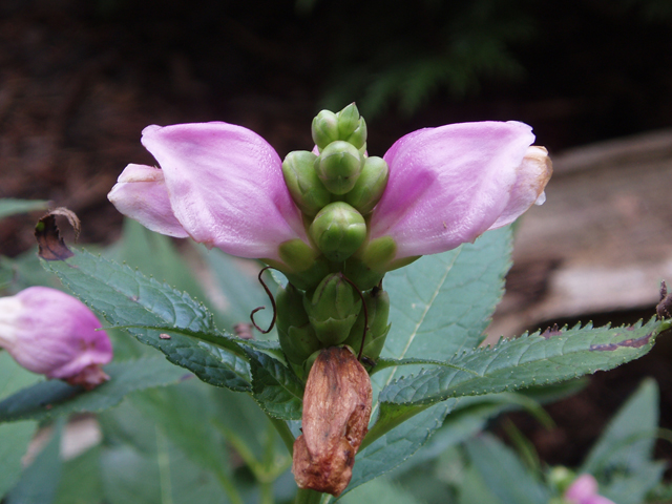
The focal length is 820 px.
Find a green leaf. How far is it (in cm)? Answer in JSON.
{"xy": [526, 363], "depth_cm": 12.7}
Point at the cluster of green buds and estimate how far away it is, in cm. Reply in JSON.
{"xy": [335, 244], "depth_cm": 12.5}
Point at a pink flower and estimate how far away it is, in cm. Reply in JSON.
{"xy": [211, 190], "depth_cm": 12.4}
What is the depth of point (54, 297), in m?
0.167
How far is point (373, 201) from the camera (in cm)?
13.2
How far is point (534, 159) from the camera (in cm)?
12.9
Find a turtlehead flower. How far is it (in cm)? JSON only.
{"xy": [332, 180], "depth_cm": 12.7}
